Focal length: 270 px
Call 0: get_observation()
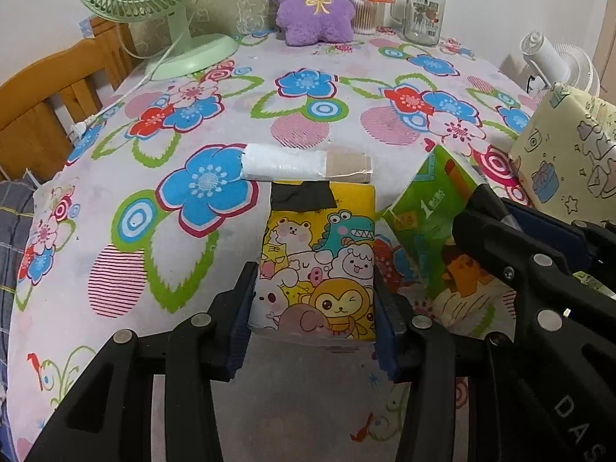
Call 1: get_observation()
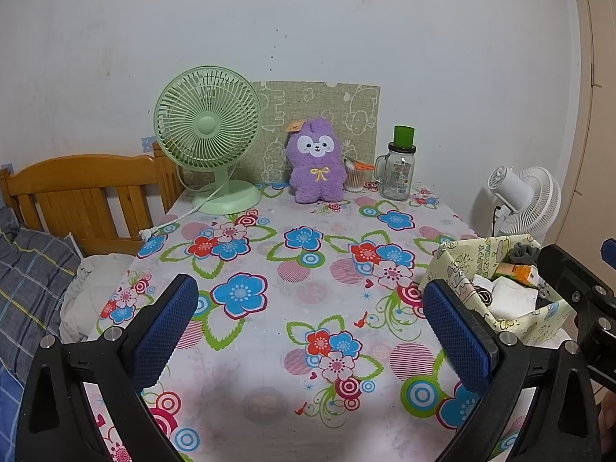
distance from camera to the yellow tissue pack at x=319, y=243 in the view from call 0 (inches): 4
